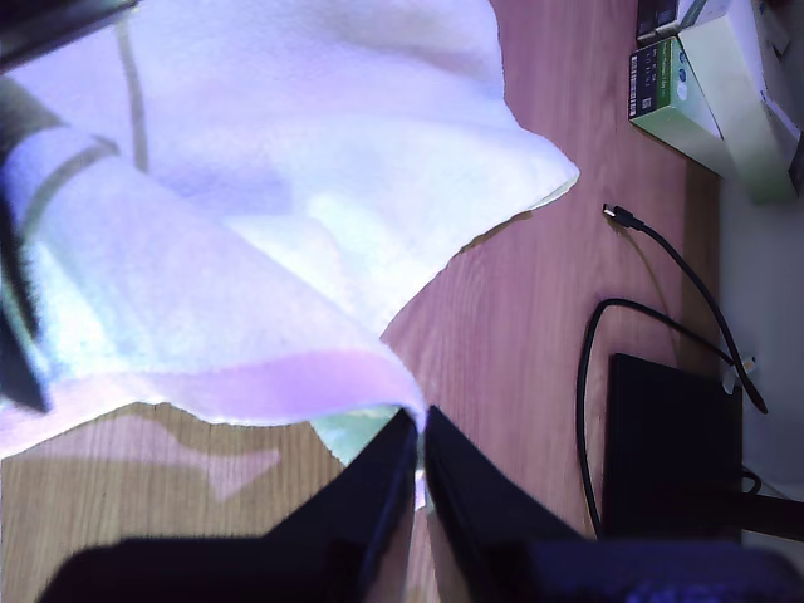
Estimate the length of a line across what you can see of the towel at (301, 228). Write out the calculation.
Real size ≈ 17.4 cm
Opposite edges: (11, 228), (489, 228)
Size in pixels = 489 - 11 = 478 px
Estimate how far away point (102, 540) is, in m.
0.172
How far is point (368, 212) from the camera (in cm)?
21.3
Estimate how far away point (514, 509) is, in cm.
8.5
